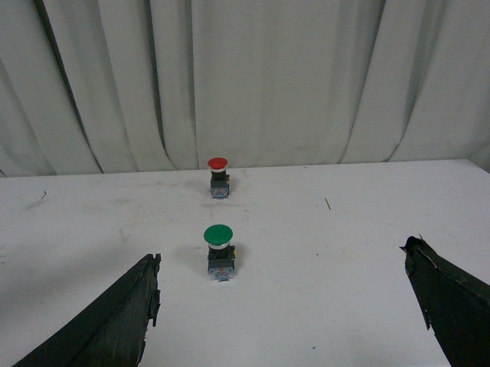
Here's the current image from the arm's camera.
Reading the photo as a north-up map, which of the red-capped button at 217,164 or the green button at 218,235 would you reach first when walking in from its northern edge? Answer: The red-capped button
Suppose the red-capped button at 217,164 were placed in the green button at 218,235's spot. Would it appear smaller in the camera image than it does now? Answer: No
